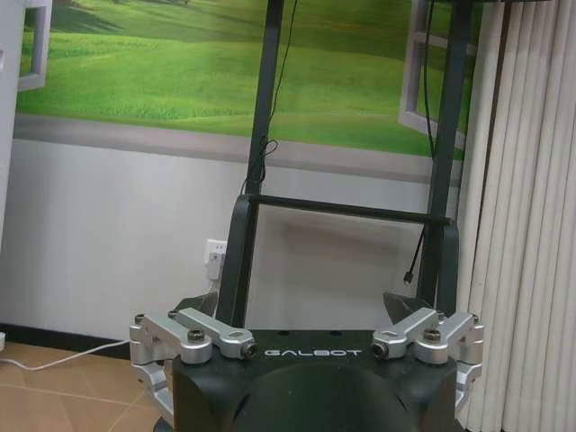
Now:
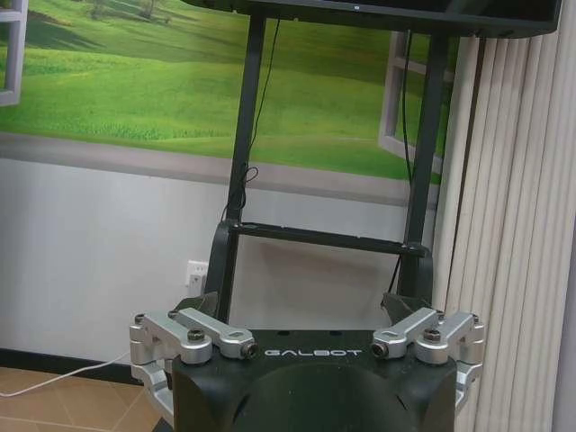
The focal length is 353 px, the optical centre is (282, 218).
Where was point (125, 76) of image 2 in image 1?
[146, 57]
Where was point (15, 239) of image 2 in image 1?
[39, 219]
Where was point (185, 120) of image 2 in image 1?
[204, 99]
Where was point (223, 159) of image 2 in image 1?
[242, 138]
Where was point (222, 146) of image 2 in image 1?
[241, 124]
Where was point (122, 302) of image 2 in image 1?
[142, 281]
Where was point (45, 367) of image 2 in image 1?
[66, 345]
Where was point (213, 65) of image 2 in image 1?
[232, 44]
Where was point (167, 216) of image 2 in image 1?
[186, 195]
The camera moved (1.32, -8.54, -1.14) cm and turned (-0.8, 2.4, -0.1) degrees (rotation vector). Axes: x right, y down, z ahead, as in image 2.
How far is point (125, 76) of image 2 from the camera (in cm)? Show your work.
Match in image 1: (146, 57)
Lens distortion: small
Corrected for the turn = (146, 57) rotated by (0.8, -2.4, 0.1) degrees = (128, 48)
Parallax in y = 48 - 76 = -28 px
Pixels from centre = 48 - 218 = -170 px
Depth = (focal length * move down - pixels from centre * move ahead) / parallax = (353 * (-8.54) - (-170) * (-1.14)) / (-28) = (-3014.62 - 193.8) / (-28) = -3208.42 / (-28) = 114.6 cm
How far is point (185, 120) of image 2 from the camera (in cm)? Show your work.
Match in image 1: (204, 99)
Lens distortion: small
Corrected for the turn = (204, 99) rotated by (0.8, -2.4, 0.1) degrees = (188, 92)
Parallax in y = 92 - 120 = -28 px
Pixels from centre = 92 - 218 = -126 px
Depth = (focal length * move down - pixels from centre * move ahead) / parallax = (353 * (-8.54) - (-126) * (-1.14)) / (-28) = (-3014.62 - 143.64) / (-28) = -3158.26 / (-28) = 112.8 cm
